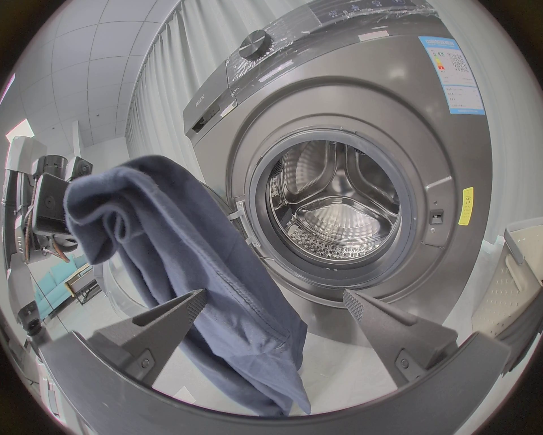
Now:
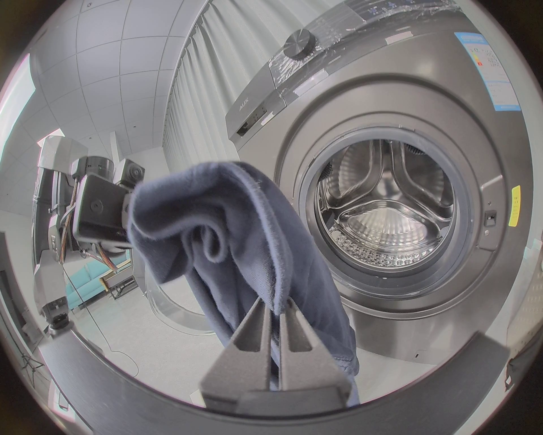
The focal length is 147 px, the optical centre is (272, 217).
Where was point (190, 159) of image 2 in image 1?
[152, 151]
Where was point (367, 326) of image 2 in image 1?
[326, 315]
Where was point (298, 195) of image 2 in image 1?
[248, 190]
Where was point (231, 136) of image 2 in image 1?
[187, 131]
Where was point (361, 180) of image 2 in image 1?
[316, 177]
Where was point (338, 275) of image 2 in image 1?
[288, 267]
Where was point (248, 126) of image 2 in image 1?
[204, 122]
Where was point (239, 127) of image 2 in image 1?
[195, 123]
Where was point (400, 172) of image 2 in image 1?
[354, 170]
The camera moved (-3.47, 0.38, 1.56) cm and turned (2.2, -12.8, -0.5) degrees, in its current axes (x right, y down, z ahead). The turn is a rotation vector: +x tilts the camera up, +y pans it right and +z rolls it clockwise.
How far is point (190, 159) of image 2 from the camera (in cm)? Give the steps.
Match in image 1: (152, 151)
Lens distortion: too large to triangulate
Depth: about 201.7 cm
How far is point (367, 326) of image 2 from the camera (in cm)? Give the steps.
Match in image 1: (326, 315)
Lens distortion: too large to triangulate
Depth: about 28.9 cm
